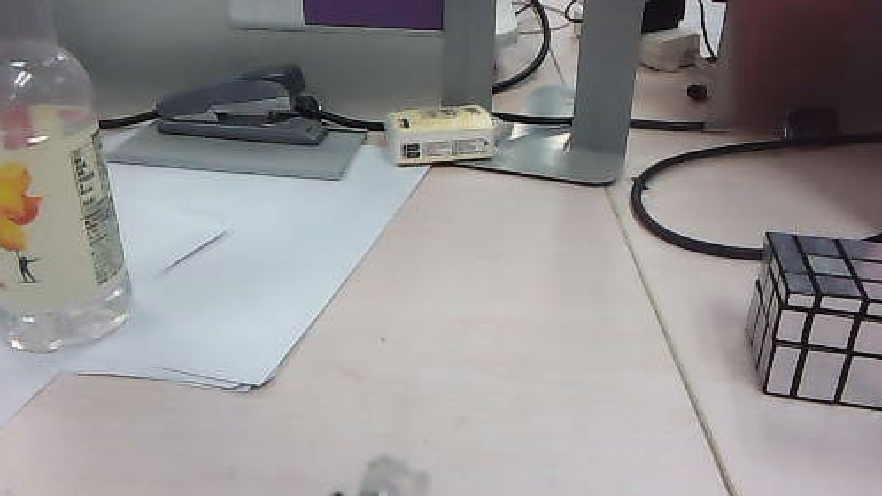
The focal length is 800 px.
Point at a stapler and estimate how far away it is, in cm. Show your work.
Position in the image: (250, 107)
Edge pixels: (158, 104), (293, 104)
Size in the image = 293 - 158 = 135 px
Real size ≈ 11.3 cm
Depth = focal length · real size / size in the image = 800 · 11.3 / 135 = 67.0 cm
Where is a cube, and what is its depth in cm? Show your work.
Position in the image: (836, 310)
Edge pixels: (825, 400), (846, 239)
Size in the image = √((846 - 825)² + (400 - 239)²) = 162 px
Real size ≈ 7.8 cm
Depth = focal length · real size / size in the image = 800 · 7.8 / 162 = 38.5 cm
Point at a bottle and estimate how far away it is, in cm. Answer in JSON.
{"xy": [15, 98], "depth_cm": 35.0}
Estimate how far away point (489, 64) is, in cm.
64.0
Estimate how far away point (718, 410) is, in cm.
36.8
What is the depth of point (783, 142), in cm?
65.0
